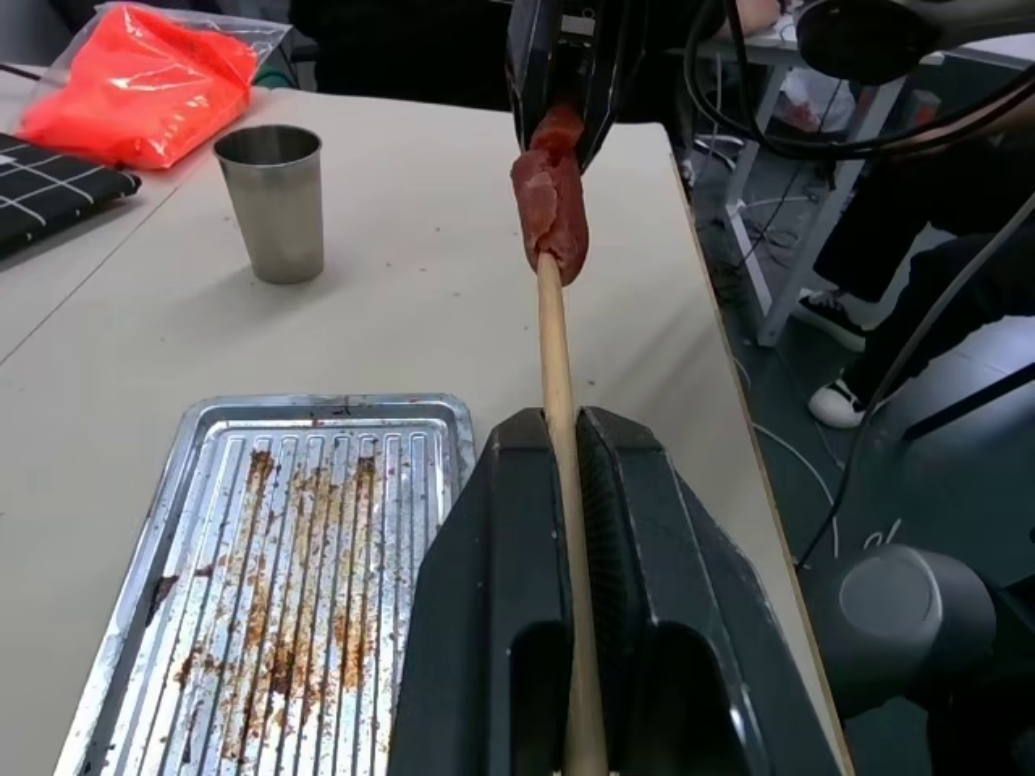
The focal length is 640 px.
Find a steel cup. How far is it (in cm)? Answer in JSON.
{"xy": [274, 202], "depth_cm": 38.0}
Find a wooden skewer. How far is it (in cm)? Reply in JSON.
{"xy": [553, 340], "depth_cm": 11.1}
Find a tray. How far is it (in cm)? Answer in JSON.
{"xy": [274, 534], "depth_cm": 26.5}
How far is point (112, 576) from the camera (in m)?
0.248
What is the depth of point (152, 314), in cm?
38.1
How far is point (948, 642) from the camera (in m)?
0.364
